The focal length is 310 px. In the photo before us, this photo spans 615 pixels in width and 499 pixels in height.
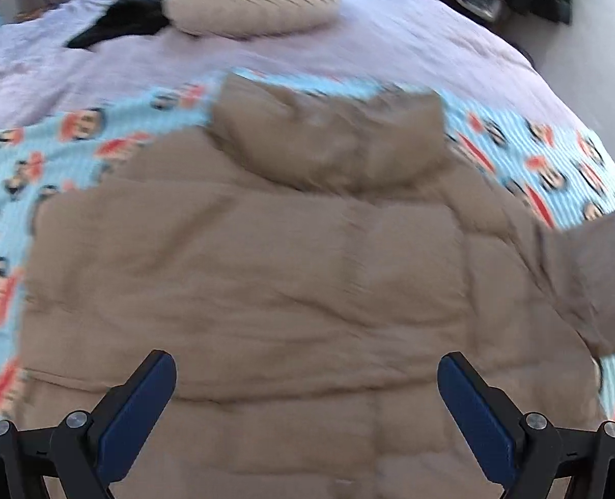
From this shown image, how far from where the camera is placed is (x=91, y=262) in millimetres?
197

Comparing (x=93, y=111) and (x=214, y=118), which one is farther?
(x=93, y=111)

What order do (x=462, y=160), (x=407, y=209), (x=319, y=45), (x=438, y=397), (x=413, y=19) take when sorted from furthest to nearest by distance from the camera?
(x=413, y=19)
(x=319, y=45)
(x=462, y=160)
(x=407, y=209)
(x=438, y=397)

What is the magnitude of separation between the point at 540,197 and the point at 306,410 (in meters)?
0.392

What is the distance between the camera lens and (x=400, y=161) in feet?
0.876

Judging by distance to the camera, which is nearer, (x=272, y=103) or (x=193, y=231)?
(x=193, y=231)

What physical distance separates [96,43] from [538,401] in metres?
0.963

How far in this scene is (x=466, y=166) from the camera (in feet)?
0.958

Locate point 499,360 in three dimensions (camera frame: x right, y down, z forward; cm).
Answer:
(15.1, 8.5, 20.2)

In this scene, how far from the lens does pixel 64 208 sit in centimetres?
21.4

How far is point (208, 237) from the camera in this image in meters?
0.209

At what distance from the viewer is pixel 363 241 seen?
0.230 m

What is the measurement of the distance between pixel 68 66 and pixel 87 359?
643 millimetres

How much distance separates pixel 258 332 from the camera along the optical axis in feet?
0.609

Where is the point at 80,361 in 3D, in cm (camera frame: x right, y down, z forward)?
(-15.9, 7.7, 16.8)

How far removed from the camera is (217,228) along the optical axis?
214 mm

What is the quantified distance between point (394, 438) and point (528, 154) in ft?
1.437

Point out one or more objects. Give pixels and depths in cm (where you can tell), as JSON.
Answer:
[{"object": "tan puffer jacket", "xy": [291, 281], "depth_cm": 20.5}, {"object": "wide bed", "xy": [403, 31], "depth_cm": 57.2}, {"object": "dark garment", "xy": [123, 20]}]
